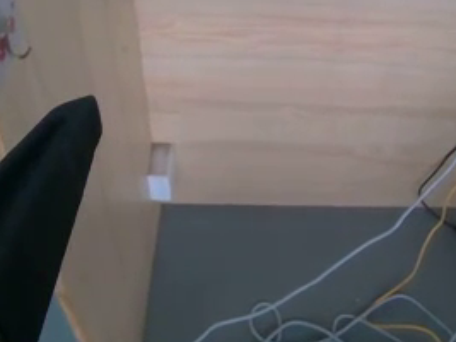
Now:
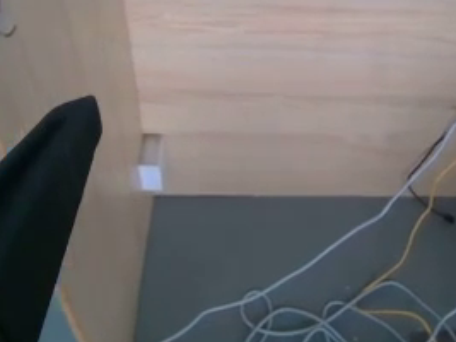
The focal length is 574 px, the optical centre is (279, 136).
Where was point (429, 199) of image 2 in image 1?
[442, 211]
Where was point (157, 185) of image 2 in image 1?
[166, 195]
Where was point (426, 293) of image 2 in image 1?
[437, 307]
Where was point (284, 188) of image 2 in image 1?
[294, 199]
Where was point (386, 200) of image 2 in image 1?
[400, 213]
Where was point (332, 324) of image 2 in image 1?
[342, 337]
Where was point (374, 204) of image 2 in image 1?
[387, 216]
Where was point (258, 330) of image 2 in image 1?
out of view
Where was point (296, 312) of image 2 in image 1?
[306, 325]
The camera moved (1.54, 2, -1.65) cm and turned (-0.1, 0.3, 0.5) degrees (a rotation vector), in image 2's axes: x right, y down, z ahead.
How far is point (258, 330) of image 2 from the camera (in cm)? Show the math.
Match in image 1: out of view, so can't triangulate
Estimated depth ≈ 112.1 cm
